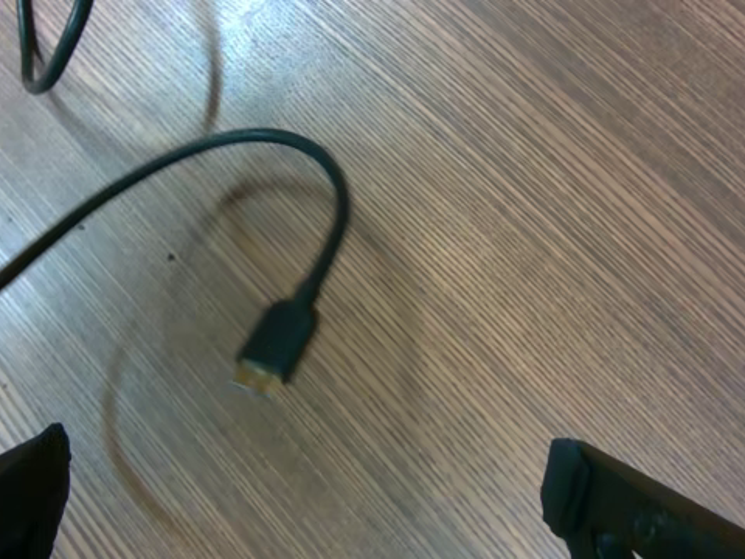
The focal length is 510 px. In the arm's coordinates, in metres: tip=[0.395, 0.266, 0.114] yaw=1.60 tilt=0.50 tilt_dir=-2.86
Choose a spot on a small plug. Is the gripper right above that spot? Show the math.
Small plug: at (277, 343)
Going straight down, the gripper lands at: (354, 375)
Offset right in the picture ≈ -0.034 m
Offset up in the picture ≈ 0.012 m
Picture right, in the arm's axes = (cos(yaw), sin(yaw)) = (cos(1.60), sin(1.60)) = (-0.029, 1.000)
Picture up, in the arm's axes = (-sin(yaw), cos(yaw)) = (-1.000, -0.029)
Move = offset right * picture right + offset up * picture up = -0.034 * (-0.029, 1.000) + 0.012 * (-1.000, -0.029) = (-0.011, -0.034) m
New position = tip + move = (0.395, 0.266) + (-0.011, -0.034) = (0.384, 0.232) m
Distance to move = sqrt((-0.011)^2 + (-0.034)^2) = 0.036 m
Lined up (within 0.02 m)? 0.036 >= 0.02, so no
